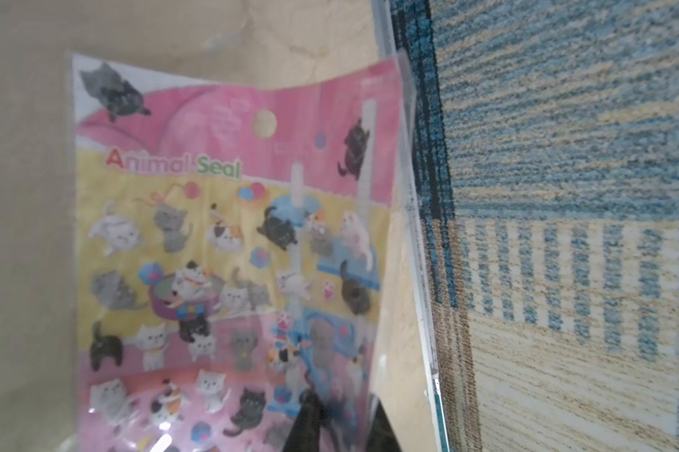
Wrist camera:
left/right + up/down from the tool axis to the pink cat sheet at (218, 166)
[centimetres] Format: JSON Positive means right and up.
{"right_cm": -4.0, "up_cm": 6.1}
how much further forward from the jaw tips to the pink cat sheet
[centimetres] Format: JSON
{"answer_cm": 3.8}
